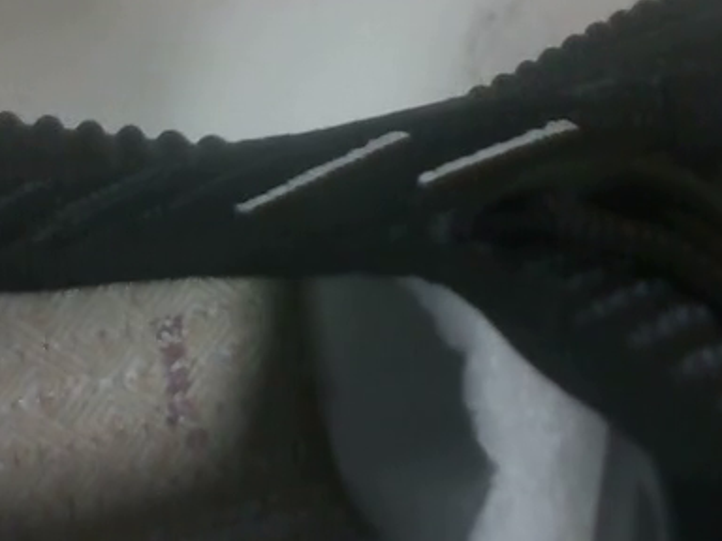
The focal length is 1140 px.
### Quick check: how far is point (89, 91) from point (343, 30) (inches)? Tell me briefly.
approx 2.2 inches

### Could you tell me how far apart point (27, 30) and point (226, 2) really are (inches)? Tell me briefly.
1.7 inches

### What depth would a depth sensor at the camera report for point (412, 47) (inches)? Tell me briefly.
Somewhere near 9.6 inches.

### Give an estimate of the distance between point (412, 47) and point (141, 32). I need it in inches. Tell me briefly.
They're about 2.3 inches apart.

